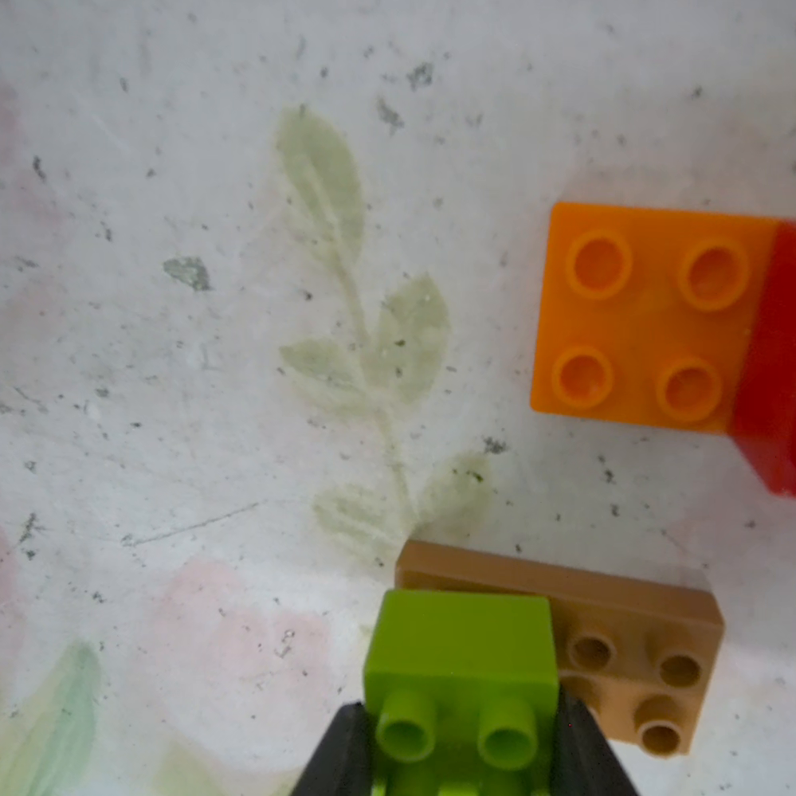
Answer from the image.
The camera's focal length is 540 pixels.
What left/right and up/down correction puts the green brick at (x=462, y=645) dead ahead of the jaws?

right: 0.1 cm / up: 1.5 cm

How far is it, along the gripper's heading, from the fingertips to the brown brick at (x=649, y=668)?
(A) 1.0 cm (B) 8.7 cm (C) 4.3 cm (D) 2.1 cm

(A)

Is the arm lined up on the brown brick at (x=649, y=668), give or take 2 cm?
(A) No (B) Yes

(A)

